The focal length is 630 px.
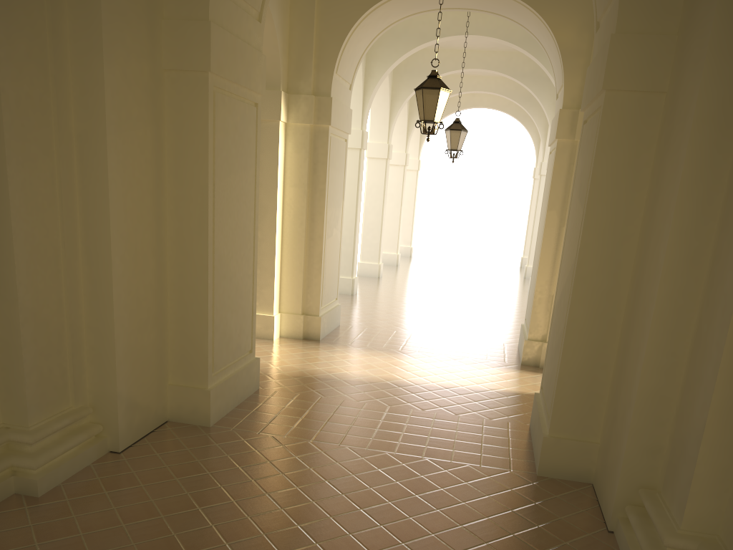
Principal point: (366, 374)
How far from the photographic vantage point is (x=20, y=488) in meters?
5.16

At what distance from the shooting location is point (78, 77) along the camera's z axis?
5170 mm

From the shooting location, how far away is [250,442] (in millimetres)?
6542

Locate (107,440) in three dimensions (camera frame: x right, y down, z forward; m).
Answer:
(-2.49, 0.63, 6.03)

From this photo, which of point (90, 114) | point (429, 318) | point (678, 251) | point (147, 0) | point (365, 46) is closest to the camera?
point (678, 251)

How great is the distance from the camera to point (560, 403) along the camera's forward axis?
6.10m

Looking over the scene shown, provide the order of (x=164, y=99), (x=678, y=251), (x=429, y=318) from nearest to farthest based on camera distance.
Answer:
(x=678, y=251)
(x=164, y=99)
(x=429, y=318)

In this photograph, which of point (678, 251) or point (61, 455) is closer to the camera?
point (678, 251)

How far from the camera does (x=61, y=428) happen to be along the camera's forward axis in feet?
18.0

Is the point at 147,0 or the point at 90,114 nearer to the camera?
the point at 90,114

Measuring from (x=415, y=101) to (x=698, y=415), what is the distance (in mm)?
20076

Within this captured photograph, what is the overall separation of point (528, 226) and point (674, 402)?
22209 mm

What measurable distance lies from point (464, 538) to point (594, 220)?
3.02m

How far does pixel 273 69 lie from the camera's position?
9689mm

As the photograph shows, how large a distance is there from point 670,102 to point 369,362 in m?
5.83

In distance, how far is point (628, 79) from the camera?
206 inches

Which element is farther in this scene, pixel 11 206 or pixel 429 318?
pixel 429 318

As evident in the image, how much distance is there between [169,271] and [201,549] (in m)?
3.17

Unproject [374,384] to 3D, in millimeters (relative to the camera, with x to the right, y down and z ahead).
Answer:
(116, 129, 8850)

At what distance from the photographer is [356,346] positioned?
35.7 ft

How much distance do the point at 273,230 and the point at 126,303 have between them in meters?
4.92

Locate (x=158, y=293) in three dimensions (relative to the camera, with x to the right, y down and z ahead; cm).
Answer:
(-213, -84, 641)

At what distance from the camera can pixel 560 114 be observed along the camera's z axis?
31.0ft
